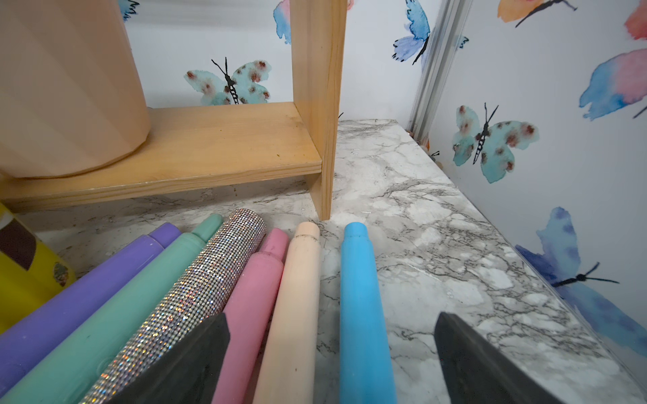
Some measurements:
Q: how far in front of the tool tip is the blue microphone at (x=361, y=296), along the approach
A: 60 millimeters.
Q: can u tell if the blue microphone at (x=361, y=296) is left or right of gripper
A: Right.
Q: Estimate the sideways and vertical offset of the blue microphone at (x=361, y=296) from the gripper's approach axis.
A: 26 millimeters to the right, 48 millimeters down.
